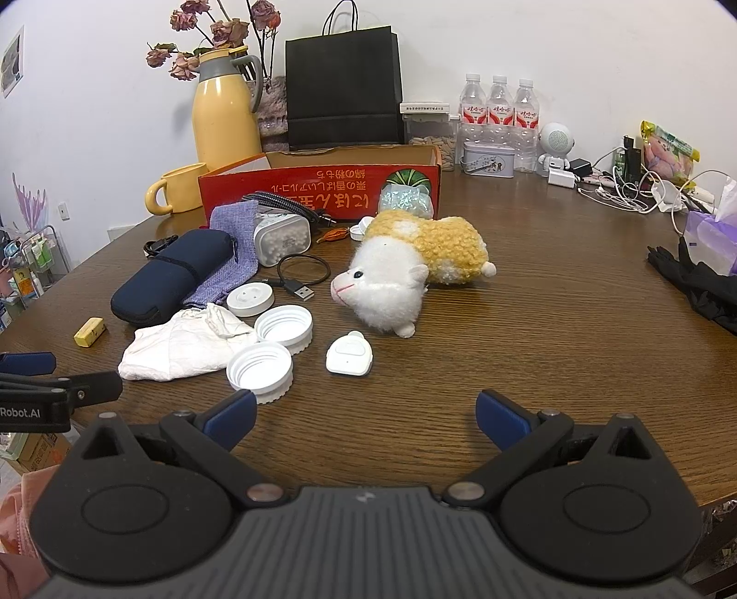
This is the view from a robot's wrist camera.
Q1. Which is nearer to us in this shot, the surface at (228, 429) or the white cloth at pixel (184, 341)?
A1. surface at (228, 429)

Q2. Which is nearer to us in this shot, the plush sheep at pixel (406, 272) or the surface at (295, 182)?
A2. plush sheep at pixel (406, 272)

Q3. Which is nearer to us in this shot, the surface at (604, 63) or the surface at (127, 157)?
A3. surface at (604, 63)

Q4. Which is nearer to us in this shot, the small white tag at pixel (349, 355) or the navy zip case at pixel (173, 277)?
A4. small white tag

Q5. Which is nearer to us in this shot, the surface at (353, 115) or the open red box at pixel (323, 189)?
A5. open red box at pixel (323, 189)

Q6. Which is nearer to us in this shot, the surface at (303, 49) or the yellow block at pixel (90, 332)?
A6. yellow block at pixel (90, 332)

Q7. what is distance of the surface at (240, 26) to the camera
Report lengths in centimetres.
A7. 50.4

Q8. Between the white cloth at pixel (184, 341) and the navy zip case at pixel (173, 277), how far is it? Report lengths in centimetres.
A8. 8.6

